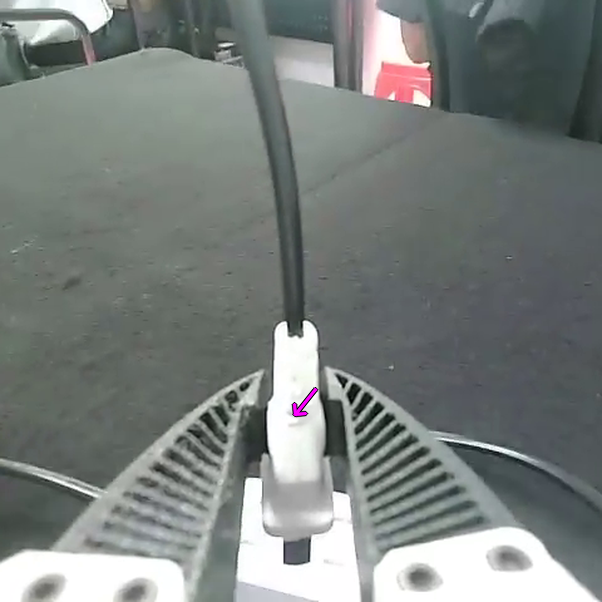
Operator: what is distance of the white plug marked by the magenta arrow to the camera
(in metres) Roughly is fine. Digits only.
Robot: 0.12
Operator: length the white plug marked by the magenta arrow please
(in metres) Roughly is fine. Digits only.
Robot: 0.04
